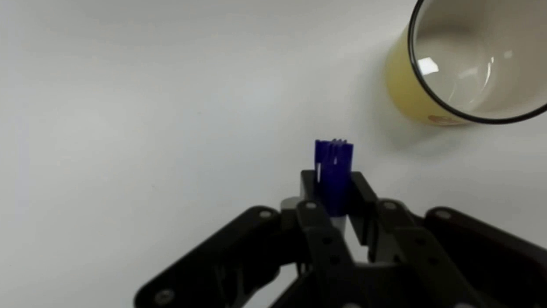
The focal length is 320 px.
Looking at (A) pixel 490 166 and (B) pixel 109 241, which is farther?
(B) pixel 109 241

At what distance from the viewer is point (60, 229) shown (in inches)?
12.21

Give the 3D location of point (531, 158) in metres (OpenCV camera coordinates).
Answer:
(0.210, 0.004, 0.260)

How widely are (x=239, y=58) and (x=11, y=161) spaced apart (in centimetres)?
24.3

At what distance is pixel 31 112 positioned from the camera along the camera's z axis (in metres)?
0.308

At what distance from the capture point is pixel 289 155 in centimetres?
28.3

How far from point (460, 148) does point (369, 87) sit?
9.1cm

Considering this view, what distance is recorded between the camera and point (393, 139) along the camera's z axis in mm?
272

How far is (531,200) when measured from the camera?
10.32 inches

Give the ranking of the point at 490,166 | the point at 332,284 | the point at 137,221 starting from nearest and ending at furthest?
the point at 332,284 → the point at 490,166 → the point at 137,221

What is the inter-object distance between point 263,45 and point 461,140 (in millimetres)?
185

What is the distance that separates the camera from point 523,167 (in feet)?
0.857

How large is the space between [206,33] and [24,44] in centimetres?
17.7

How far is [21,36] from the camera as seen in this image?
0.306 metres

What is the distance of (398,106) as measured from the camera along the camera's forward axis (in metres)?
0.256

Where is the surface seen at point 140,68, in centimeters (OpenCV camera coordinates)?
(-12.2, -7.8, 29.5)

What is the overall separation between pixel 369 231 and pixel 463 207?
178mm

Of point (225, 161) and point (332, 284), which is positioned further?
point (225, 161)

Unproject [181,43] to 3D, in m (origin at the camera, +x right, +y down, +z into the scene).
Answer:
(-0.082, -0.099, 0.289)

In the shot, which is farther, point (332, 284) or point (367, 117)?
point (367, 117)

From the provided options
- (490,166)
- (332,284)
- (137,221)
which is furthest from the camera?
(137,221)

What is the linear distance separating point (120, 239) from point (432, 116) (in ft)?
0.940

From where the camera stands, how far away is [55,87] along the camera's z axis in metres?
0.304
